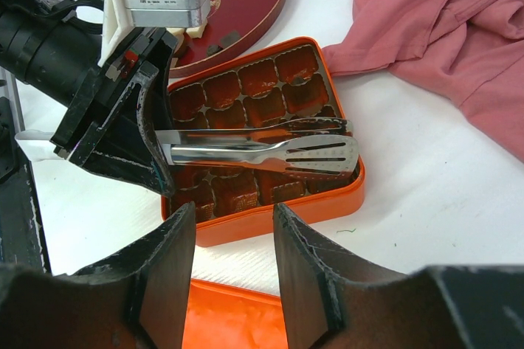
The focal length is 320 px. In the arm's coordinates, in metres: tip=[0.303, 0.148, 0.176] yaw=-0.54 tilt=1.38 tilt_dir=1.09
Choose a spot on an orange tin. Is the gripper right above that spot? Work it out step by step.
Orange tin: pixel (269, 87)
Where the gripper would land: (291, 273)
Offset right in the image ≈ -0.004 m
Offset up in the image ≈ 0.201 m
Image right, in the arm's axes = (cos(yaw), sin(yaw)) = (cos(-0.54), sin(-0.54)) = (0.858, -0.514)
Image up, in the arm's axes = (-sin(yaw), cos(yaw)) = (0.514, 0.858)
Move = offset right · image right + offset up · image up = -0.004 · (0.858, -0.514) + 0.201 · (0.514, 0.858) = (0.100, 0.175) m
Target = tip + move = (0.303, 0.148) + (0.100, 0.175) = (0.403, 0.323) m
Length of the move = √(0.100² + 0.175²) = 0.202 m
Lined up (within 0.02 m)? 0.202 ≥ 0.02, so no
